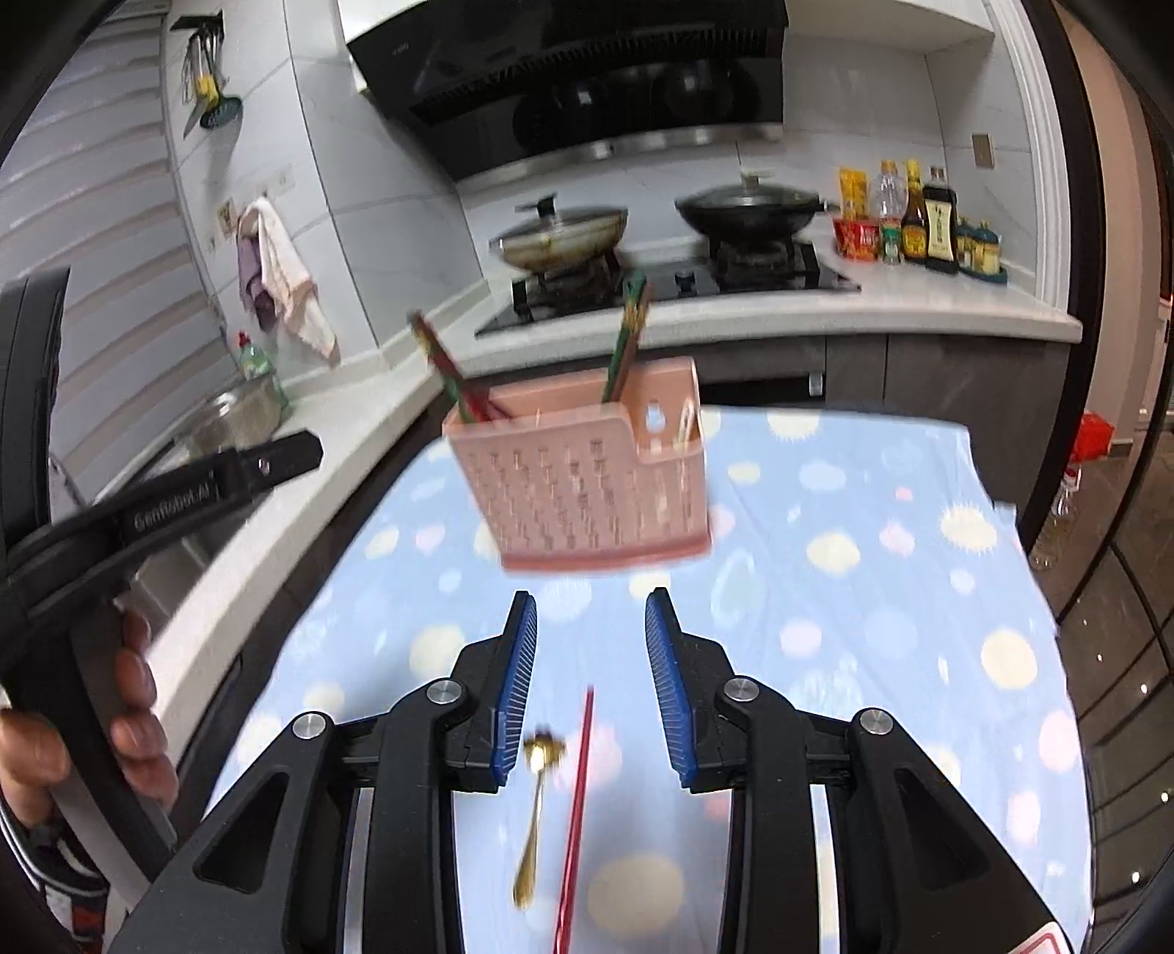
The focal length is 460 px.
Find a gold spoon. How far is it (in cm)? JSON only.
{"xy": [544, 750], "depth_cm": 24.7}
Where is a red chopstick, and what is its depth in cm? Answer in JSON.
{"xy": [588, 710], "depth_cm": 27.6}
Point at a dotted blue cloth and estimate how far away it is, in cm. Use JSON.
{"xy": [862, 574], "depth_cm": 30.5}
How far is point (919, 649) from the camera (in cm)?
24.0
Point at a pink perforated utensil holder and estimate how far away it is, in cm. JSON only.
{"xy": [572, 485], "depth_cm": 32.7}
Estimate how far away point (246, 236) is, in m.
0.62
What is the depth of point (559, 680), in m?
0.30
